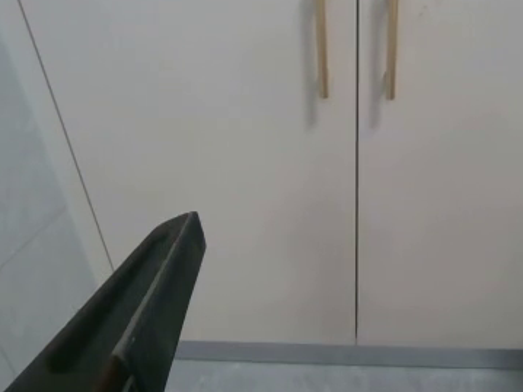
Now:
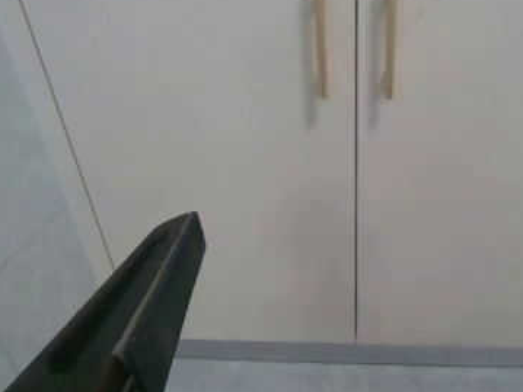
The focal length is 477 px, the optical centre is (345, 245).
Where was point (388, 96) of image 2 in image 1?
[389, 97]
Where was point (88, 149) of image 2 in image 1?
[87, 149]
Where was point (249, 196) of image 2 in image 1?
[250, 196]
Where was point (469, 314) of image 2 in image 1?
[471, 315]
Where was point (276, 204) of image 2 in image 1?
[276, 205]
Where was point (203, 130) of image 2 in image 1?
[203, 130]
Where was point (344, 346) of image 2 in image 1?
[344, 347]
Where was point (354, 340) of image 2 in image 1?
[355, 342]
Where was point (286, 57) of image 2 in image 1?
[286, 57]
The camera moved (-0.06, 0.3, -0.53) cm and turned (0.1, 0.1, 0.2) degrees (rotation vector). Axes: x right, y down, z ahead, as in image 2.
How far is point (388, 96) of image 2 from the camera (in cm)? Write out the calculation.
In image 1: (389, 97)
Lens distortion: small
Without the rotation = (389, 97) rotated by (-0.1, -0.1, -0.2) degrees = (388, 98)
Parallax in y = 98 - 96 = 2 px, too small to triangulate
Estimated depth ~ 58.3 cm
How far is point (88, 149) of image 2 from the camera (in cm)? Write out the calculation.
In image 1: (87, 149)
Lens distortion: small
Without the rotation = (87, 149) rotated by (-0.1, -0.1, -0.2) degrees = (86, 151)
Parallax in x = 86 - 88 = -2 px, too small to triangulate
Estimated depth ~ 66.5 cm
